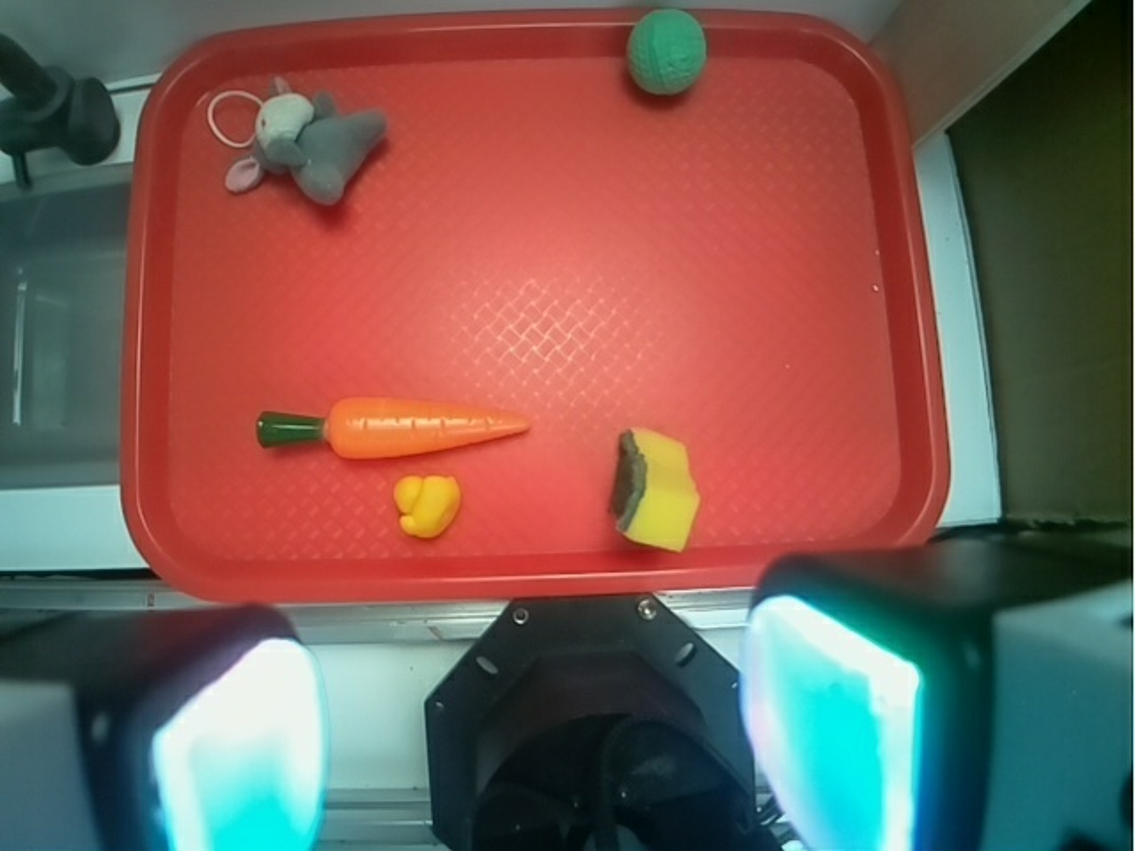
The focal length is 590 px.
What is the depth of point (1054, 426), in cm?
27.6
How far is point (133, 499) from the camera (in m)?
0.275
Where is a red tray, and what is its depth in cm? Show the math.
Position in the image: (532, 233)
Edges: (126, 320), (930, 288)
Span in the image = √((930 - 126)² + (320 - 288)²) = 805 px
True span ≈ 41.2 cm
Distance from the camera = focal length × true span / span in the image = 590 × 41.2 / 805 = 30.2 cm
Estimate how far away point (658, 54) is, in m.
0.281
